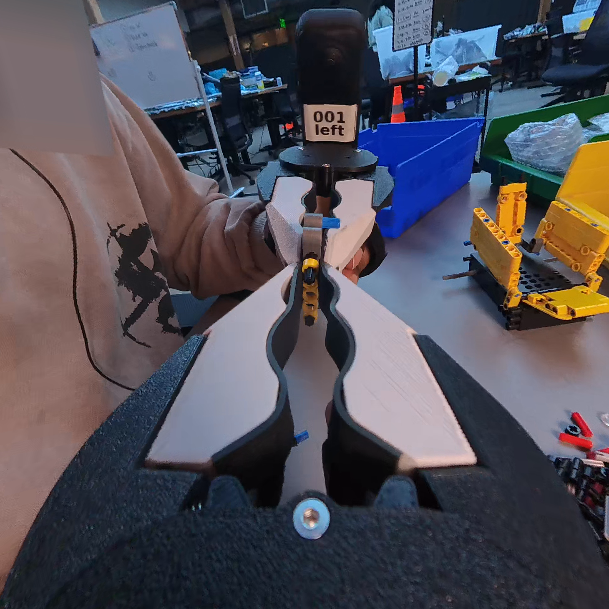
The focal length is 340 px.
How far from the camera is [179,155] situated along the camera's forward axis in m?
3.36

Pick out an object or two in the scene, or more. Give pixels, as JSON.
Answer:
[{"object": "yellow beam", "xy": [310, 293]}]

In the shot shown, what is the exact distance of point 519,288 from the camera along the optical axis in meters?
0.29

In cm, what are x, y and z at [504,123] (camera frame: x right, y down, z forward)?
(32.8, -29.6, 53.1)

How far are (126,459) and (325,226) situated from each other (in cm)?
13.1

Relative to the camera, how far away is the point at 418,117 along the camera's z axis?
2405 mm

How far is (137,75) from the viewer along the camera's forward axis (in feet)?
9.29

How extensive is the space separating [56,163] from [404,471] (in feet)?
1.02

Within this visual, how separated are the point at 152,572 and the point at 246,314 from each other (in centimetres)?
6.6

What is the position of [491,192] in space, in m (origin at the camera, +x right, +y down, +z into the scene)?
(0.312, -0.187, 0.544)

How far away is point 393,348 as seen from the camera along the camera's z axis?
0.295ft

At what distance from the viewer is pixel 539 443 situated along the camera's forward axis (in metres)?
0.21

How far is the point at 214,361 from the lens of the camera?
0.286 feet

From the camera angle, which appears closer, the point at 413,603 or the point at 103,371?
the point at 413,603

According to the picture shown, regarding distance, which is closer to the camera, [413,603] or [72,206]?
[413,603]

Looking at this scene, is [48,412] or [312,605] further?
[48,412]

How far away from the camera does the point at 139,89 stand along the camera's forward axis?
9.368 feet

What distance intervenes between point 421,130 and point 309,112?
47.9 cm
